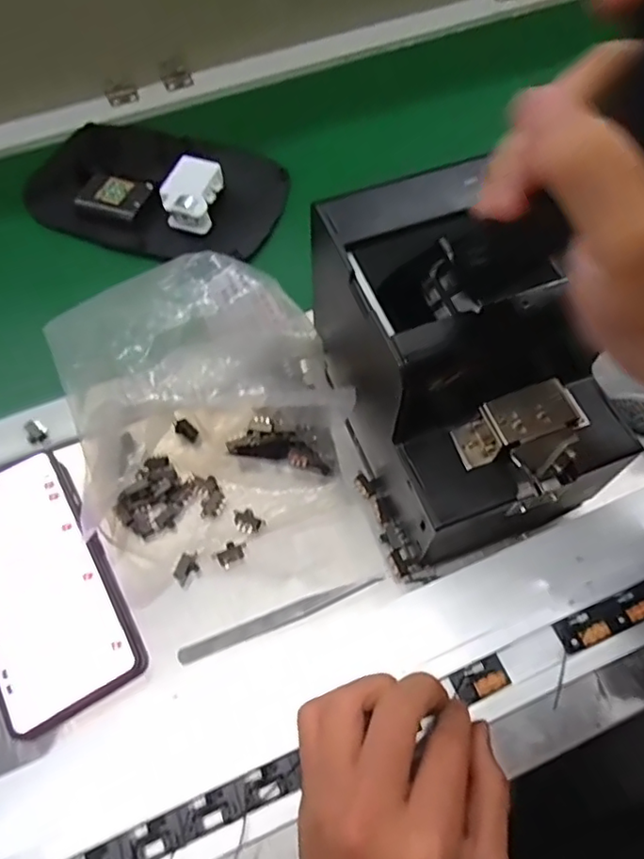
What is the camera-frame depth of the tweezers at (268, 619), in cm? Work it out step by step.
Opposite edges: (178, 660), (380, 576)
Physical size across the view ≈ 13.3 cm
Apparent size = √((380 - 178)² + (660 - 576)²) = 219 px
Focal length ≈ 580 px
Depth = focal length · physical size / apparent size = 580 · 13.3 / 219 = 35.2 cm
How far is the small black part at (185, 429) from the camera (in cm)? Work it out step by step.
Opposite edges: (175, 422), (198, 439)
Physical size across the view ≈ 2.0 cm
Apparent size = √((198 - 175)² + (439 - 422)²) = 29 px
Depth = focal length · physical size / apparent size = 580 · 2.0 / 29 = 40.0 cm
